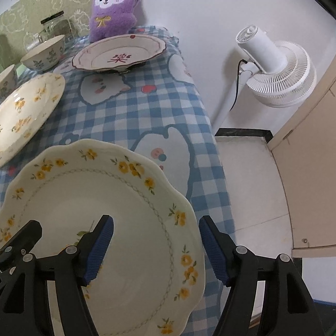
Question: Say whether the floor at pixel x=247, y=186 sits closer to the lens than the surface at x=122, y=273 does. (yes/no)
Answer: no

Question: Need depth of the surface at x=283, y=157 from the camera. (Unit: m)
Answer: Roughly 0.937 m.

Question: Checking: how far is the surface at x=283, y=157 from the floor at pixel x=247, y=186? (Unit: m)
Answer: I get 0.384 m.

